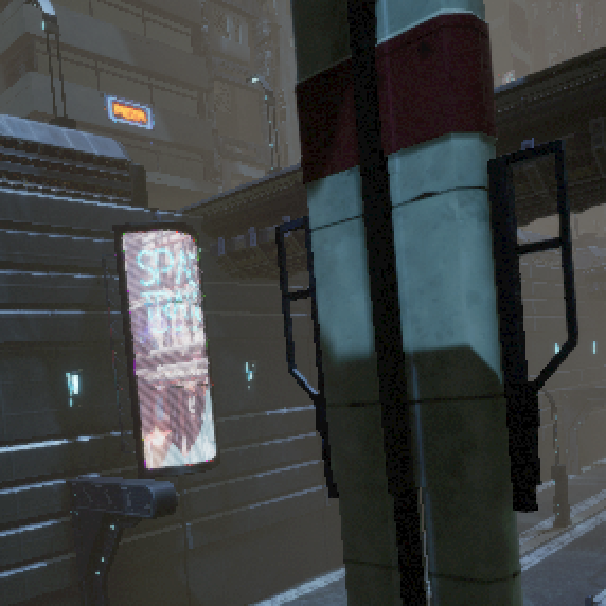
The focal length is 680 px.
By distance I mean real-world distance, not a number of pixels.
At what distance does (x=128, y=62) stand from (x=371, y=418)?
92.7 ft

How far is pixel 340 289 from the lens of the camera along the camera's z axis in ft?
25.0

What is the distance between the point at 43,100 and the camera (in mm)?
28416

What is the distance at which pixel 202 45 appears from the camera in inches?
1428

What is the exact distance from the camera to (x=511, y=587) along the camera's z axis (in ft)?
21.0

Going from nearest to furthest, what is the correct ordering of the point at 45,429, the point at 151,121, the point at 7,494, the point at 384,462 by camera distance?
1. the point at 384,462
2. the point at 7,494
3. the point at 45,429
4. the point at 151,121

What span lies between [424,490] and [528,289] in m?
31.8

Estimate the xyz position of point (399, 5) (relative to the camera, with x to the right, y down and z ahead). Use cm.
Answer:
(96, -285, 722)

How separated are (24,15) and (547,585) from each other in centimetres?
2806

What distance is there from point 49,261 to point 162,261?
132 inches

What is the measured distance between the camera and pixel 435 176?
22.5 ft

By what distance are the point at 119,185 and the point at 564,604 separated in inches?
664

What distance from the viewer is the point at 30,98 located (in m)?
28.2

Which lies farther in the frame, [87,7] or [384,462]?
[87,7]

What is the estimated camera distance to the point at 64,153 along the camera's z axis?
18453 mm

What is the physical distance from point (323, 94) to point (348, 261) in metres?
1.84

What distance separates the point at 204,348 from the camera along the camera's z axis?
19510 mm

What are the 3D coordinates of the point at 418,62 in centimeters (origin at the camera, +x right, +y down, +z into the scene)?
(113, -225, 700)

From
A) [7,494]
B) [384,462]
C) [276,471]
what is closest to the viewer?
[384,462]

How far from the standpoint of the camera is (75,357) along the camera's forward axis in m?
17.2

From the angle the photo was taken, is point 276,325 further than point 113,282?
Yes

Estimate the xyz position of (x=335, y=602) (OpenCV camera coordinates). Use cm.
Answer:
(101, 918, 1946)

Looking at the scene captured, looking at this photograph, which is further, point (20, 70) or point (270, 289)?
point (20, 70)
